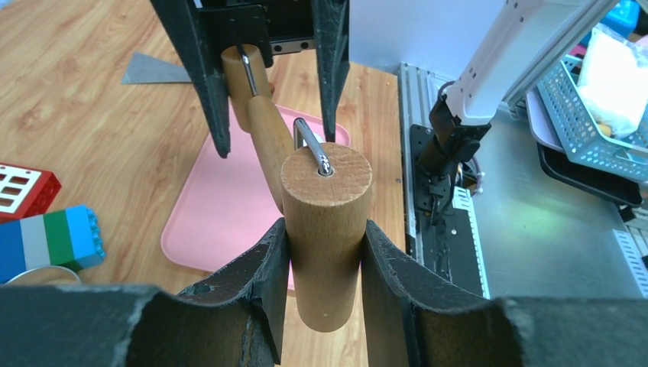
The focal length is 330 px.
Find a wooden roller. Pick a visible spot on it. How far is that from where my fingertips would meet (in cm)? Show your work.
Where the fingertips would meet: at (326, 225), depth ≈ 14.9 cm
Wooden roller: at (328, 183), depth ≈ 10.9 cm
Forward = object depth - fingertip depth = 10.9 - 14.9 = -4.0 cm
Right of the fingertips ≈ 0.1 cm
Down from the fingertips ≈ -1.8 cm
Distance = √(forward² + right² + down²) = √((-4.0)² + 0.1² + (-1.8)²) = 4.4 cm
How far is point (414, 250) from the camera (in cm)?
50.7
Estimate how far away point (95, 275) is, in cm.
36.4
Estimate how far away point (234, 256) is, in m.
0.419
